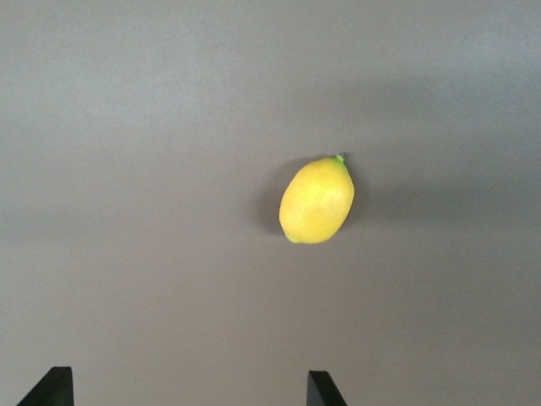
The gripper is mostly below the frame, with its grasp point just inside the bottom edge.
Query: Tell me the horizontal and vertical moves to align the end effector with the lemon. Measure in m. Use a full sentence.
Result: In the plane perpendicular to the gripper's axis, the tool must move to align with the lemon by 0.104m right and 0.084m up.
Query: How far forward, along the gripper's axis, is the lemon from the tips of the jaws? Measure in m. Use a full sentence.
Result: For the fingertips to be even with the lemon, the arm must advance 0.208m.
